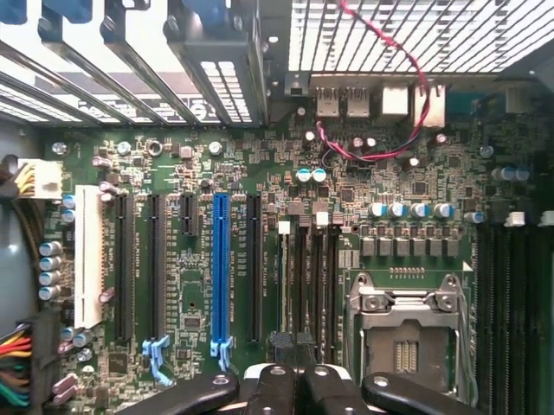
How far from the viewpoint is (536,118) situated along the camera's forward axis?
21.5 cm

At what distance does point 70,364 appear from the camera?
0.218 meters

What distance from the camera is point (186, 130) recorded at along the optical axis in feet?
0.715

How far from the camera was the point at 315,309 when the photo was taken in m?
0.214

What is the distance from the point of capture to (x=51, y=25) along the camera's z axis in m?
0.107

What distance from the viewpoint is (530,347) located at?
0.696 ft

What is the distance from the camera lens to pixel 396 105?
18.8 centimetres

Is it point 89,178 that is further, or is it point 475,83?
point 89,178

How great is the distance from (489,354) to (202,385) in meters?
0.204

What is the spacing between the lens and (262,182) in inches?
8.54

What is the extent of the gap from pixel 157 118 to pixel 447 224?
0.623ft

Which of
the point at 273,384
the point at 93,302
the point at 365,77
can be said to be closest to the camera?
the point at 273,384

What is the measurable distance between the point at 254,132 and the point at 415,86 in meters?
0.097

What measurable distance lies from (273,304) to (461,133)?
0.162m

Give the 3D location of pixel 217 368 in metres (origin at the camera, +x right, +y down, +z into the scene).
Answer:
(-0.037, 0.101, 0.216)

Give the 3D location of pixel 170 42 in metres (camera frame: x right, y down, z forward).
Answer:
(-0.034, -0.054, 0.109)

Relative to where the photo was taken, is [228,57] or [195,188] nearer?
[228,57]

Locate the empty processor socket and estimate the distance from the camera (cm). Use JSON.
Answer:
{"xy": [408, 332], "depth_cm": 21.2}
